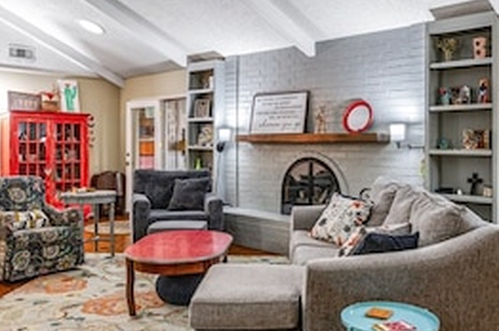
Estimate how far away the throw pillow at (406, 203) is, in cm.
377.3
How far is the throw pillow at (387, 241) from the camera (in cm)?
264.5
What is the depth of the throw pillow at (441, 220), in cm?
275.4
